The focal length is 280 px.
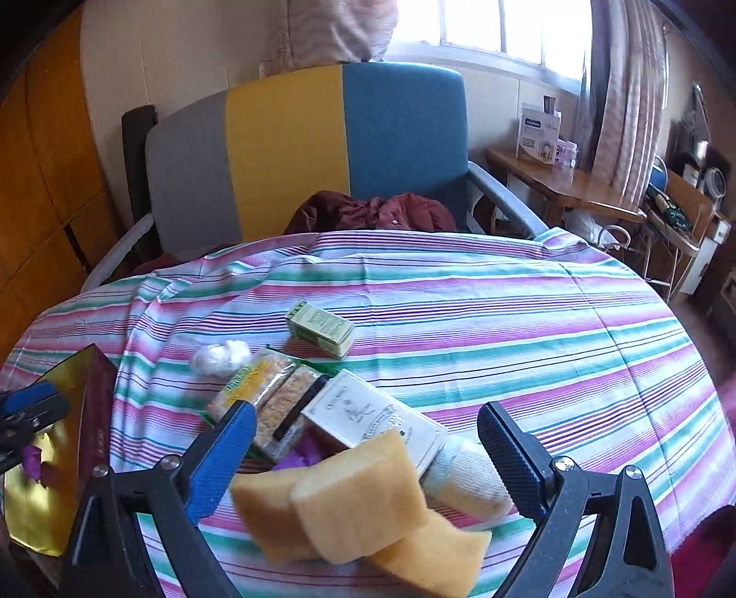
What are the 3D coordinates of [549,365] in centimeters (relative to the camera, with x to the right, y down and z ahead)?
(20.5, 5.0, 26.8)

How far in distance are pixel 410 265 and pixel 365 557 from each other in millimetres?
346

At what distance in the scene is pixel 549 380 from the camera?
0.26 meters

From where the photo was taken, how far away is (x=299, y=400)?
23.2 cm

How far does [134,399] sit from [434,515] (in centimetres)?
34.1

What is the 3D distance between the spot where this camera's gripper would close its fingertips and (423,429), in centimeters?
7.9

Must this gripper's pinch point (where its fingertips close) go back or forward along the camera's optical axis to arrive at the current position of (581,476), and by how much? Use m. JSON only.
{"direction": "back", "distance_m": 0.074}

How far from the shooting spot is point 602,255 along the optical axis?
1.406ft

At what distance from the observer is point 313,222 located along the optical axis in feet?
1.84

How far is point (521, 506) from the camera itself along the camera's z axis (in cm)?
6.5

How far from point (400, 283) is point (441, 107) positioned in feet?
2.25

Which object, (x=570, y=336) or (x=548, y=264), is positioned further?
(x=548, y=264)

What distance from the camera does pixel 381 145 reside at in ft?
2.35

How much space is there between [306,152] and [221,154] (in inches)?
11.14

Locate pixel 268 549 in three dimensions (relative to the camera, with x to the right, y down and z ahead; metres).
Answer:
(-0.067, 0.157, 0.139)

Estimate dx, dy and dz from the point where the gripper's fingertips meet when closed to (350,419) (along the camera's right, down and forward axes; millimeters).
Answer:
(-12, 33, 64)

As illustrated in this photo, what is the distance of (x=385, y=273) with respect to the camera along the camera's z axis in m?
0.38

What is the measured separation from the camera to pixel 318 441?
19.3 cm

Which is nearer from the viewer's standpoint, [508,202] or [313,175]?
[508,202]

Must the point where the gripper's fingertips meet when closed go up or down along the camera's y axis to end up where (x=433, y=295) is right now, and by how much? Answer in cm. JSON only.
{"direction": "up", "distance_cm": 7.0}

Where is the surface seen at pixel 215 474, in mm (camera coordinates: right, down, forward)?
(-49, 50, 73)

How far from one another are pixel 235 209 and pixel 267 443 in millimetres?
837

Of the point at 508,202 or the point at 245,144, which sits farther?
the point at 245,144

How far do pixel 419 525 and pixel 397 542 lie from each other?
0.081 ft

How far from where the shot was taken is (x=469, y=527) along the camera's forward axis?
168mm

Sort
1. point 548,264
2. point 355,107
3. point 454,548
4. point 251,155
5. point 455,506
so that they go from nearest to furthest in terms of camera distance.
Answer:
point 454,548, point 455,506, point 548,264, point 355,107, point 251,155

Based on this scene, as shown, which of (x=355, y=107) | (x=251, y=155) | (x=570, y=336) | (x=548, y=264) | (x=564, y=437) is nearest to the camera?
(x=564, y=437)
